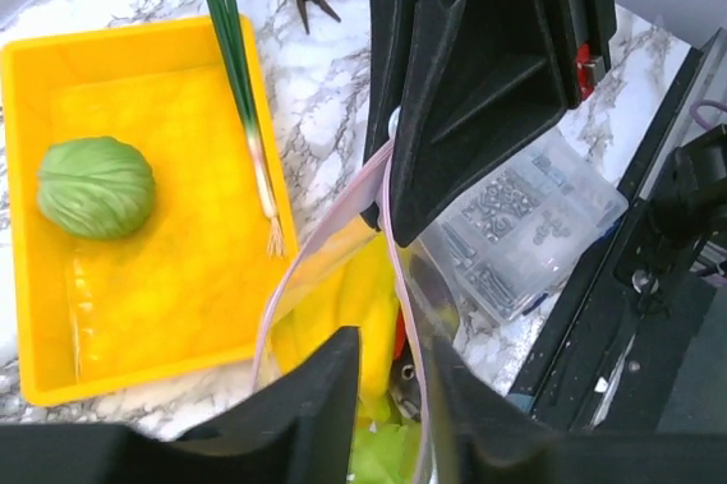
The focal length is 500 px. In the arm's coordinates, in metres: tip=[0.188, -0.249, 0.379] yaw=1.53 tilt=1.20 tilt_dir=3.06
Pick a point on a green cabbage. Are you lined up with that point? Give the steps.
Green cabbage: pixel (97, 185)
Going straight down, the gripper lands at: (365, 421)
Offset right in the image ≈ -0.247 m
Offset up in the image ≈ 0.197 m
Image right, in the arm's axes = (cos(yaw), sin(yaw)) = (cos(1.53), sin(1.53)) = (0.041, 0.999)
Image up, in the arm's axes = (-sin(yaw), cos(yaw)) = (-0.999, 0.041)
Move = offset right * image right + offset up * image up = -0.247 * (0.041, 0.999) + 0.197 * (-0.999, 0.041) = (-0.207, -0.239) m
Goal = tip + move = (0.188, -0.249) + (-0.207, -0.239) = (-0.019, -0.488) m
Distance to move = sqrt((-0.207)^2 + (-0.239)^2) = 0.316 m
Lined up (within 0.02 m)? 0.316 >= 0.02, so no
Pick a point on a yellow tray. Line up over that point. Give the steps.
Yellow tray: pixel (162, 303)
Going straight down, the gripper lands at: (365, 421)
Offset right in the image ≈ -0.206 m
Offset up in the image ≈ 0.114 m
Image right, in the arm's axes = (cos(yaw), sin(yaw)) = (cos(1.53), sin(1.53)) = (0.041, 0.999)
Image up, in the arm's axes = (-sin(yaw), cos(yaw)) = (-0.999, 0.041)
Move = offset right * image right + offset up * image up = -0.206 * (0.041, 0.999) + 0.114 * (-0.999, 0.041) = (-0.122, -0.201) m
Goal = tip + move = (0.188, -0.249) + (-0.122, -0.201) = (0.066, -0.450) m
Distance to move = sqrt((-0.122)^2 + (-0.201)^2) = 0.235 m
Lined up before the move (within 0.02 m)? 0.235 >= 0.02, so no
